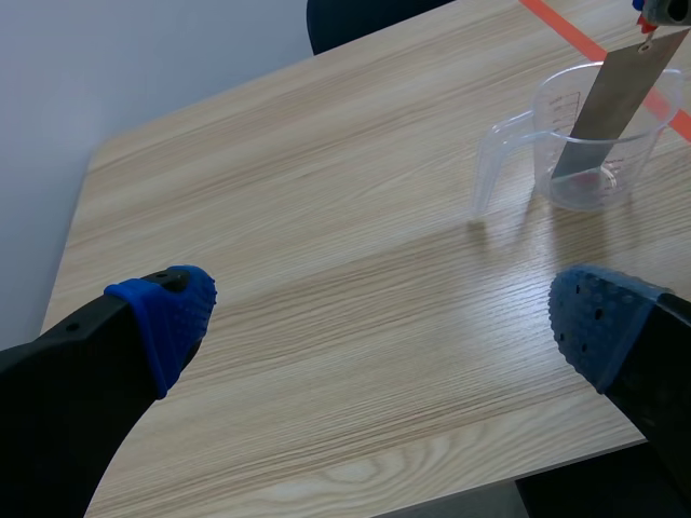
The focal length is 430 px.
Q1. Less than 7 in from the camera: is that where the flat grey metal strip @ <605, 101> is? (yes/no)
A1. no

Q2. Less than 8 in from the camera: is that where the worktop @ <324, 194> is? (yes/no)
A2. no

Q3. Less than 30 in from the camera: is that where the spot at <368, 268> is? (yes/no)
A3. yes

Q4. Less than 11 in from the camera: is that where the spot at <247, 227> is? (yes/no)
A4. no

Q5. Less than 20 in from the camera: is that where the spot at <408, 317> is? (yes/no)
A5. yes

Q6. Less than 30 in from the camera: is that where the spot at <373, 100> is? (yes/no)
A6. yes

